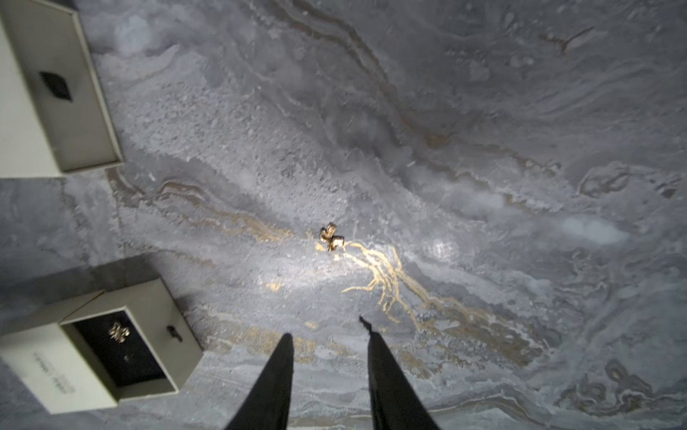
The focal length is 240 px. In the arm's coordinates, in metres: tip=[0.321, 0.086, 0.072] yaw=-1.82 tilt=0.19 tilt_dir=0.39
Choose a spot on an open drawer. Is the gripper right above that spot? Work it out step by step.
Open drawer: at (167, 316)
Going straight down, the gripper lands at: (346, 258)
Gap right in the image ≈ -0.135 m
Gap up in the image ≈ -0.051 m
Image right, in the arm's axes = (cos(yaw), sin(yaw)) = (cos(-1.82), sin(-1.82)) = (-0.247, -0.969)
Image up, in the arm's axes = (-sin(yaw), cos(yaw)) = (0.969, -0.247)
Move = gap right × image right + gap up × image up = -0.135 × (-0.247, -0.969) + (-0.051) × (0.969, -0.247) = (-0.016, 0.143) m
Target = tip + move = (0.321, 0.086) + (-0.016, 0.143) = (0.305, 0.229) m
Distance to move = √((-0.016)² + 0.143²) = 0.144 m
Lined up (within 0.02 m)? 0.144 ≥ 0.02, so no
